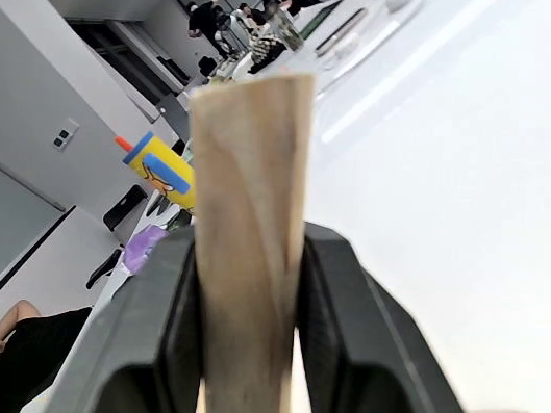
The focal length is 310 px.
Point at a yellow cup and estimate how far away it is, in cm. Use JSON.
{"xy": [153, 160], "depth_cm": 57.2}
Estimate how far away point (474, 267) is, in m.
0.204
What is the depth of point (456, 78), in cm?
35.2
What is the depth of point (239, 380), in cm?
7.7
